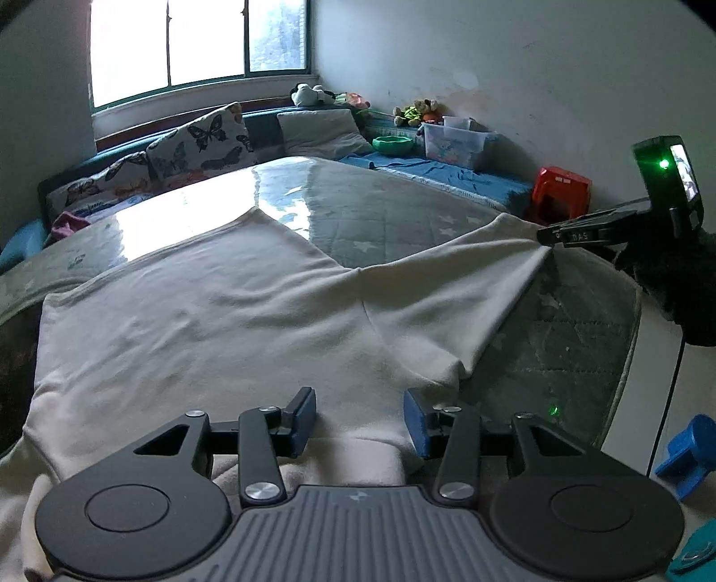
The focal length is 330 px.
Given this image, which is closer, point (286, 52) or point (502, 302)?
point (502, 302)

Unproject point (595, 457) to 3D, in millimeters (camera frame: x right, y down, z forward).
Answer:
(58, 35, 61)

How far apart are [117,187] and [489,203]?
1780mm

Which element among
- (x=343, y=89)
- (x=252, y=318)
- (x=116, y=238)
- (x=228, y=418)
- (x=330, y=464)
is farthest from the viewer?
(x=343, y=89)

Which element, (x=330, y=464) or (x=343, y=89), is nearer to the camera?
(x=330, y=464)

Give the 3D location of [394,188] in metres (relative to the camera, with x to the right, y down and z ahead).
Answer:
(0.052, -0.187, 0.469)

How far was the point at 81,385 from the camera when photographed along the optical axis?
167 mm

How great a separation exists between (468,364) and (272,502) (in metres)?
0.155

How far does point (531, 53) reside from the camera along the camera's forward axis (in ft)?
4.133

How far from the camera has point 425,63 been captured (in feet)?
5.771

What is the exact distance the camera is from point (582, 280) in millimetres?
284

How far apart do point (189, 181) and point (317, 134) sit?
0.873 metres

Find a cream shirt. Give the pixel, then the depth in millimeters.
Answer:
(202, 314), 228 millimeters

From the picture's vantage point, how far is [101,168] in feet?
3.992

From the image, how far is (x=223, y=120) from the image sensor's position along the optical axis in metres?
1.519

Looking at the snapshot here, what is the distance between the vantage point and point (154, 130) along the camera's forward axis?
161.6 cm

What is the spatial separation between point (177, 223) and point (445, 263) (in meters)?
0.342

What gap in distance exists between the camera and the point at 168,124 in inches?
65.87

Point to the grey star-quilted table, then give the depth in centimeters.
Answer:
(403, 220), 37.2 centimeters
